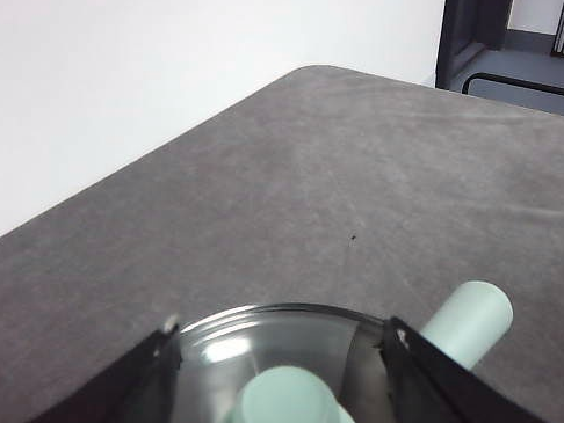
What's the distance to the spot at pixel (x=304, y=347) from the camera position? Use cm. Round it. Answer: ~23 cm.
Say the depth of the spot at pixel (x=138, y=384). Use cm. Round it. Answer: ~9 cm.
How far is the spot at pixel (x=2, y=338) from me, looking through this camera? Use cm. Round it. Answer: ~41 cm.
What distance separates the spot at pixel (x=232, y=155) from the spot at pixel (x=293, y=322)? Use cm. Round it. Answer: ~42 cm.
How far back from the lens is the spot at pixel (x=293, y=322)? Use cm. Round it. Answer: ~24 cm.
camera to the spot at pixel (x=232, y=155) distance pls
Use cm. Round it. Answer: ~63 cm.
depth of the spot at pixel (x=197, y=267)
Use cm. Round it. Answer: ~48 cm.
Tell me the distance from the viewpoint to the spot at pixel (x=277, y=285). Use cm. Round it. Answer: ~45 cm.
